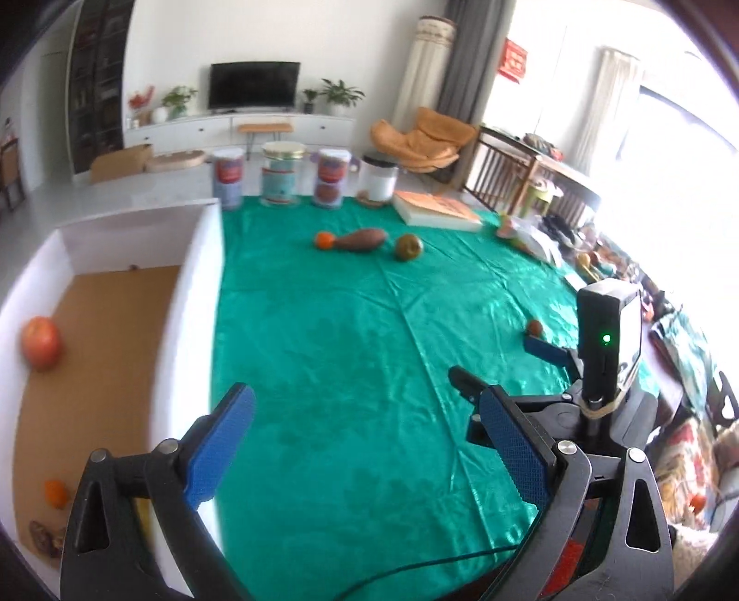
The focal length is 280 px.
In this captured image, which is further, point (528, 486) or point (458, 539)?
point (458, 539)

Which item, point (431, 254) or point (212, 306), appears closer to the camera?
point (212, 306)

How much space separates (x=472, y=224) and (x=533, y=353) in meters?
0.47

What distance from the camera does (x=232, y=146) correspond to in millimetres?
2174

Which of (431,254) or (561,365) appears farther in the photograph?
(431,254)

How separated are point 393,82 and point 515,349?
3.04m

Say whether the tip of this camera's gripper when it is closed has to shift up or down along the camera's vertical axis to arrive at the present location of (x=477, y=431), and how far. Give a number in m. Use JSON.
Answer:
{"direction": "down", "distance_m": 0.047}

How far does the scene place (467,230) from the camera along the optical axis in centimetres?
64.0

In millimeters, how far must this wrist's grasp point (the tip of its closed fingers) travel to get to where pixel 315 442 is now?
153

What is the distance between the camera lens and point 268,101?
2098 millimetres

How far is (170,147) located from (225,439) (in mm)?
3006

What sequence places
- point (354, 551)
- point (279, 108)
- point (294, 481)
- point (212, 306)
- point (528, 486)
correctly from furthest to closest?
point (279, 108) > point (212, 306) > point (294, 481) > point (354, 551) > point (528, 486)

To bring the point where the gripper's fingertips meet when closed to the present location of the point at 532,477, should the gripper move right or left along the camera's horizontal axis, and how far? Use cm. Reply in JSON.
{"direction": "right", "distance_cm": 5.1}

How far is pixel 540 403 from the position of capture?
16.6 cm

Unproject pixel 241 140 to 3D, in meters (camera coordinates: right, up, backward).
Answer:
(-1.165, 1.550, -2.166)

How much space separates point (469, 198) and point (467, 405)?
2.39 meters

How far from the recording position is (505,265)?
1.862ft

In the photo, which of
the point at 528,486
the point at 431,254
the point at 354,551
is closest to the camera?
the point at 528,486

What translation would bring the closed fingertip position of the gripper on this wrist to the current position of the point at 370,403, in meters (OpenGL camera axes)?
(0.004, -0.066, -0.155)

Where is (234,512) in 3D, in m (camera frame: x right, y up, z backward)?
(-0.111, -0.174, -0.177)

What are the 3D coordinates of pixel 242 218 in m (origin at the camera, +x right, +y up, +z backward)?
(-0.234, 0.166, -0.488)

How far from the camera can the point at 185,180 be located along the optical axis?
176.4cm

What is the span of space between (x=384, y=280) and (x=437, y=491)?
30.5 cm

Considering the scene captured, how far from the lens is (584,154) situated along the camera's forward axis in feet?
7.28

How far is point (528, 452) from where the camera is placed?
0.07m

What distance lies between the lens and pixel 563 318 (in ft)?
1.56

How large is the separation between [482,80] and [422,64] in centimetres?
60.0
